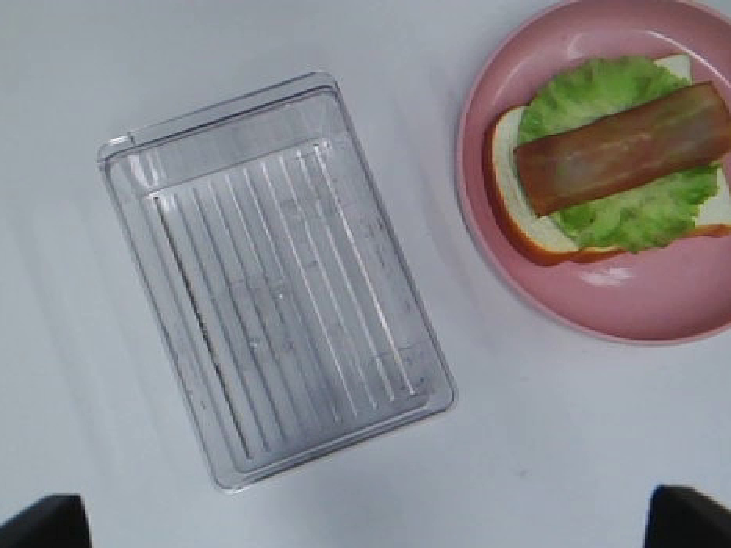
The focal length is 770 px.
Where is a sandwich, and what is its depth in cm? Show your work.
Location: (600, 171)
Endpoints: (591, 59), (630, 251)
Span in the image = √((630 - 591)² + (251 - 59)²) = 196 px
Real span ≈ 11.4 cm
Distance from the camera = focal length · real span / span in the image = 770 · 11.4 / 196 = 44.8 cm
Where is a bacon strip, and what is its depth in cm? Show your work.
Location: (656, 140)
Endpoints: (523, 186), (728, 113)
Span in the image = √((728 - 523)² + (186 - 113)²) = 218 px
Real span ≈ 12.4 cm
Distance from the camera = focal length · real span / span in the image = 770 · 12.4 / 218 = 43.8 cm
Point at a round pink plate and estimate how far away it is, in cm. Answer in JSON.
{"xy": [684, 290], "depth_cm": 45.6}
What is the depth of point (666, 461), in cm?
44.6
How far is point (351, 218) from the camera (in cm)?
45.5
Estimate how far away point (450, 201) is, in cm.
46.1
